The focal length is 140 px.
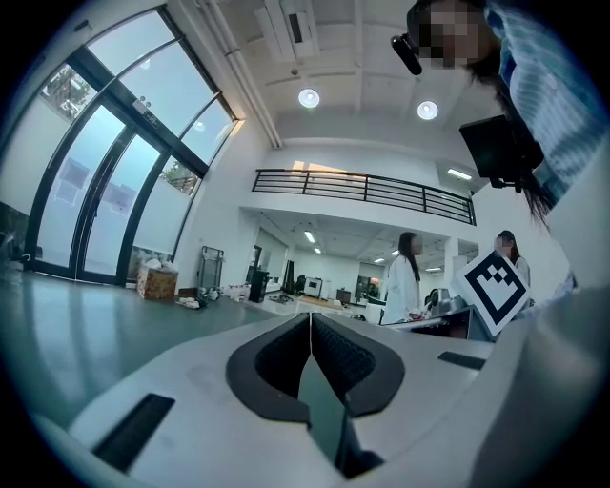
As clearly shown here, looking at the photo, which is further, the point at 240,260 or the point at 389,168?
the point at 240,260

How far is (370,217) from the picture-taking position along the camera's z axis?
2846 mm

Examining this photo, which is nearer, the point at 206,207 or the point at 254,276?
the point at 206,207

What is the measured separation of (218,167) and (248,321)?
10.612 ft

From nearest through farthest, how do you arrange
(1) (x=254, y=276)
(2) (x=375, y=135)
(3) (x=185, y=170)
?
(3) (x=185, y=170)
(2) (x=375, y=135)
(1) (x=254, y=276)

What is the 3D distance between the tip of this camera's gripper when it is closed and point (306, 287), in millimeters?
3587

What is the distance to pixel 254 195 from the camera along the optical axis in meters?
3.59

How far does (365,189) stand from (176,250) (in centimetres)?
433.8

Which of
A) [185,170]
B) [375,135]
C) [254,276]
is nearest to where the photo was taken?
[185,170]

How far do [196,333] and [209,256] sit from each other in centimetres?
190.4

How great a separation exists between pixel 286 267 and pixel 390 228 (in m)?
6.00

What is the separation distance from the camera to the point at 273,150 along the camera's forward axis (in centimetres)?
417.0

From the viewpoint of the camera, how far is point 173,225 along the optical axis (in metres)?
2.22

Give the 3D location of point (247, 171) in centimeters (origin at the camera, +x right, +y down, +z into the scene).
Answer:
(-165.6, -204.9, 358.3)

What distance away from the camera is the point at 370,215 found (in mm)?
2853

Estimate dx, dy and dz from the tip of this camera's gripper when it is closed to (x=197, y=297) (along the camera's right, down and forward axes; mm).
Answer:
(-2213, 1026, 2293)

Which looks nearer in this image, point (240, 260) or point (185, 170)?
point (185, 170)

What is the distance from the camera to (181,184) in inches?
86.27

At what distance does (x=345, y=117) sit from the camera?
3416mm

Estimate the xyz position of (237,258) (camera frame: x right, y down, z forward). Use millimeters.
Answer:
(-2010, 415, 3941)

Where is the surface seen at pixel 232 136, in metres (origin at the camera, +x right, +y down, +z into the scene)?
(-1.830, -2.645, 2.799)

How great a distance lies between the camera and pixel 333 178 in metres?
3.38

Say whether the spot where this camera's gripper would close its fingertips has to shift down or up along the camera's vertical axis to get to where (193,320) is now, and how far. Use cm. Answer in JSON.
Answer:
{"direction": "down", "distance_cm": 101.7}

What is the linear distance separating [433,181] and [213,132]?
5574mm

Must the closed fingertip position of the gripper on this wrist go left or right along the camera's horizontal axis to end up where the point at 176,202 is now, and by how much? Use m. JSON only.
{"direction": "left", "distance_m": 2.550}

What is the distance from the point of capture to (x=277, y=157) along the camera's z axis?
13.236 feet

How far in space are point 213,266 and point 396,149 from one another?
557.6cm
